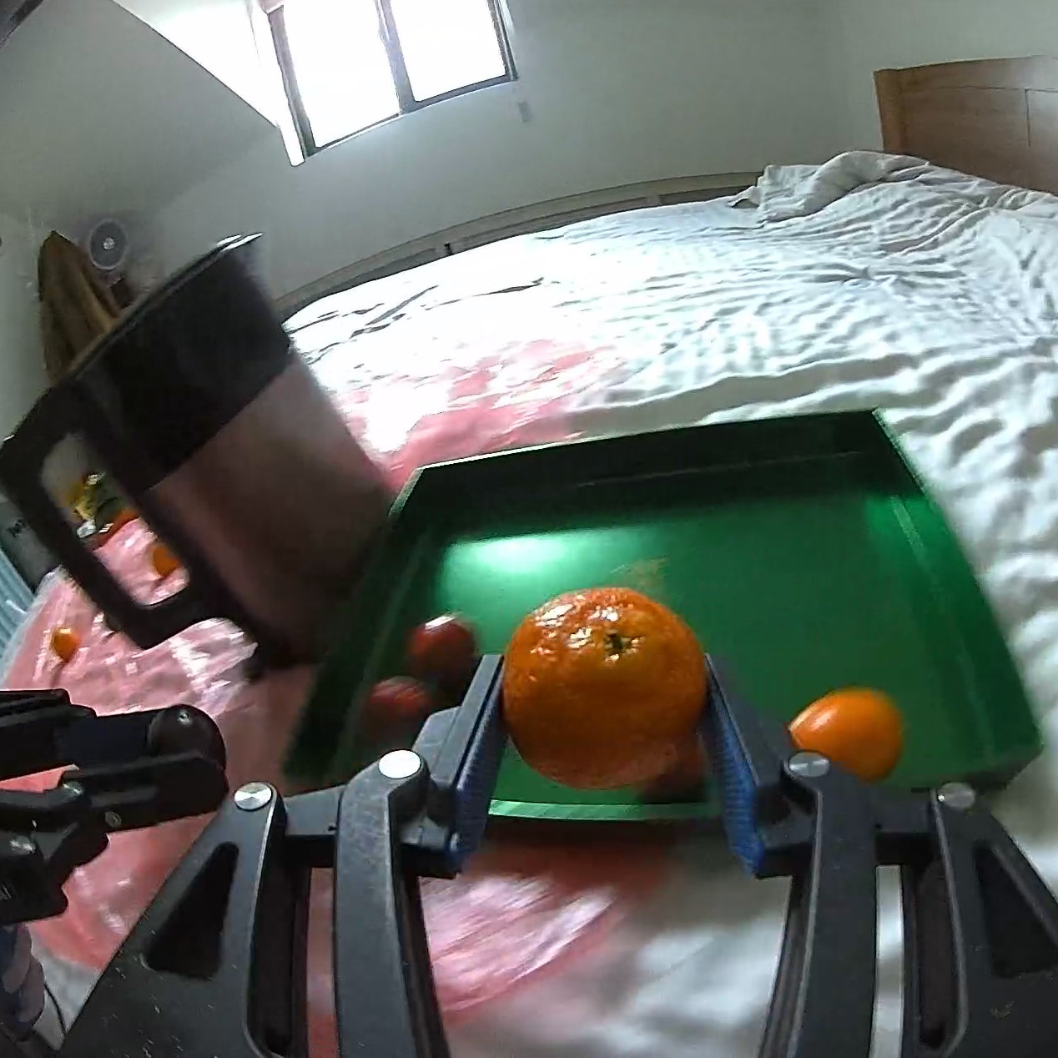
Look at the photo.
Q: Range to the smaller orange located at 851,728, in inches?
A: roughly 5.6 inches
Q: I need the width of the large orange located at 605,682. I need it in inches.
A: roughly 1.6 inches
